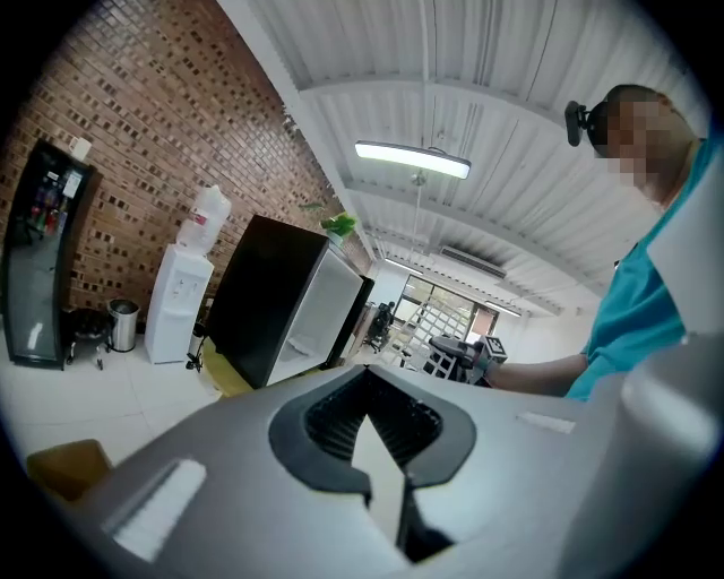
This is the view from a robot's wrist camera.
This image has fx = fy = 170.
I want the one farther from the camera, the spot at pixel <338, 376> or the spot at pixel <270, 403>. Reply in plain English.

As for the spot at pixel <338, 376> and the spot at pixel <270, 403>, the farther away is the spot at pixel <338, 376>.

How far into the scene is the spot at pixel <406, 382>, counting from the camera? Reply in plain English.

In camera coordinates, the spot at pixel <406, 382> has a depth of 0.082 metres.

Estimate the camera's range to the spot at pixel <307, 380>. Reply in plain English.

The spot at pixel <307, 380> has a depth from the camera of 0.085 metres.

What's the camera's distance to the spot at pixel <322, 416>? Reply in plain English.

In this image, the depth of the spot at pixel <322, 416> is roughly 0.066 metres.

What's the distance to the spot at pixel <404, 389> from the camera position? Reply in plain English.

The distance from the camera to the spot at pixel <404, 389> comes out to 0.075 metres.

